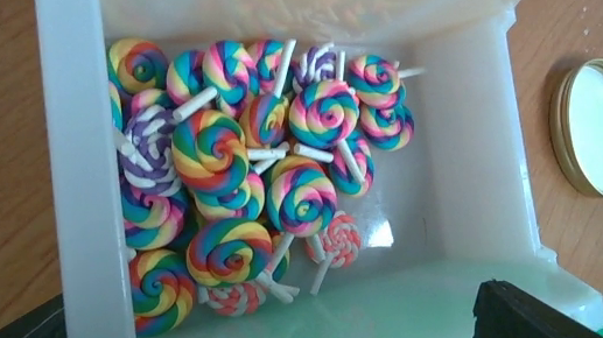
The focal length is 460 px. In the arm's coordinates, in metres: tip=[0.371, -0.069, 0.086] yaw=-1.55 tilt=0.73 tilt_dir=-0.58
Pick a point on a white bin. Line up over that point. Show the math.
White bin: pixel (62, 99)
Going straight down, the gripper lands at: (221, 282)
Gap right in the picture ≈ -0.046 m
Gap up in the picture ≈ 0.039 m
Picture right, in the arm's axes = (cos(yaw), sin(yaw)) = (cos(-1.55), sin(-1.55)) = (0.021, -1.000)
Picture up, in the arm's axes = (-sin(yaw), cos(yaw)) = (1.000, 0.021)
Move = gap right * picture right + gap up * picture up = -0.046 * (0.021, -1.000) + 0.039 * (1.000, 0.021) = (0.038, 0.047) m
Goal = tip + move = (0.371, -0.069) + (0.038, 0.047) = (0.409, -0.022) m
Length of the move = sqrt(0.038^2 + 0.047^2) = 0.060 m
Lined up before moving (within 0.02 m)? 0.060 >= 0.02, so no
